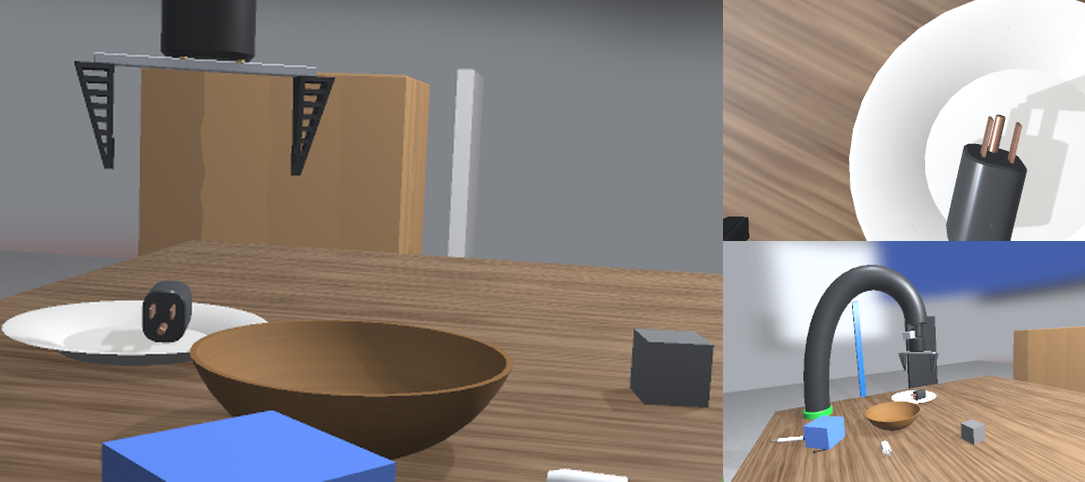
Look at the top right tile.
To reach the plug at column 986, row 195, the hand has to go right.
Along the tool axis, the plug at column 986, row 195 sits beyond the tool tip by 0.075 m.
